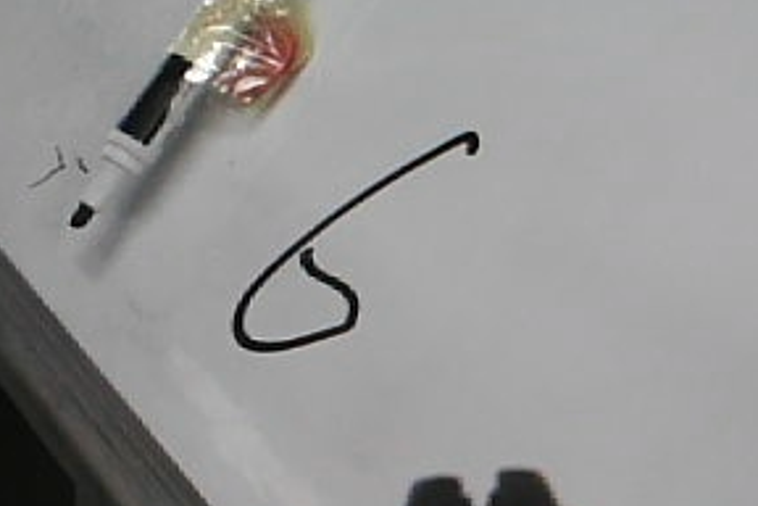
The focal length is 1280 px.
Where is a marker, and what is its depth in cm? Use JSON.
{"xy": [243, 46], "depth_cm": 39.6}
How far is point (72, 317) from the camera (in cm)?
38.5
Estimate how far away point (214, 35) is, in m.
0.393
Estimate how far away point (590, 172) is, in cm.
34.1
